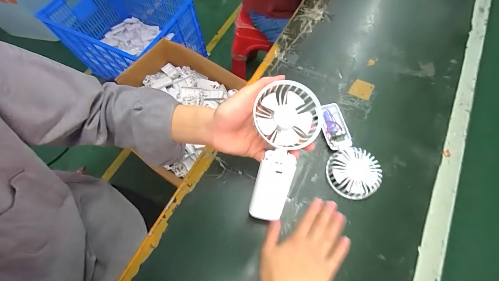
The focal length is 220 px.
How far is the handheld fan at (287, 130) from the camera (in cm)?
28.8
